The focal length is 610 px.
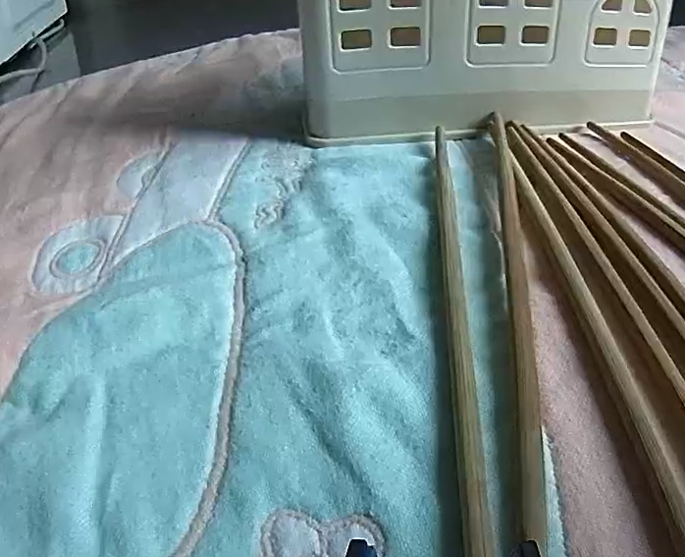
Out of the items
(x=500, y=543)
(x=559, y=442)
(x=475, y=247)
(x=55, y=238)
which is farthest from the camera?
(x=55, y=238)

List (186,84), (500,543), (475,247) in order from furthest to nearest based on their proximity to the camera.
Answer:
(186,84) → (475,247) → (500,543)

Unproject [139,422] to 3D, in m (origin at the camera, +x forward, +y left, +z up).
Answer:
(0.168, 0.060, -0.039)

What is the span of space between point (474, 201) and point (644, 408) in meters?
0.119

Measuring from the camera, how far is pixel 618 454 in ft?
0.468

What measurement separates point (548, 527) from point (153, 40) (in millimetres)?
613

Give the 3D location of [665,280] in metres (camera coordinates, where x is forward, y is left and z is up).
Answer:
(0.191, -0.112, 0.003)

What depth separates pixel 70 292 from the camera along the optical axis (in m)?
0.223

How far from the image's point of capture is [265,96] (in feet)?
1.189

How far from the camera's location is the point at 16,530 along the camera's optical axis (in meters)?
0.141

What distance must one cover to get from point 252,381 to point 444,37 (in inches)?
7.23

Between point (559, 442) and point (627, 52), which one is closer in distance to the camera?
point (559, 442)

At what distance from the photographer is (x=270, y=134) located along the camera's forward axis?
0.316m

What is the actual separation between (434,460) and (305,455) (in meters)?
0.034

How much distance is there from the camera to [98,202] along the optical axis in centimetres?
27.8

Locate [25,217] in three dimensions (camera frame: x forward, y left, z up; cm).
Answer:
(28.0, 16.3, 3.8)

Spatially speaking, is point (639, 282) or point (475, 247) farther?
point (475, 247)

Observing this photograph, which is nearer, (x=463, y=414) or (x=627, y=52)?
(x=463, y=414)

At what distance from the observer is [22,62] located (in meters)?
0.648

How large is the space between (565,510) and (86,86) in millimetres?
468

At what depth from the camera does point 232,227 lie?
24.3 centimetres

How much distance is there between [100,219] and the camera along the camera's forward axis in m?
0.265

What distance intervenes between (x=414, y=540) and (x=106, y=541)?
0.080 metres
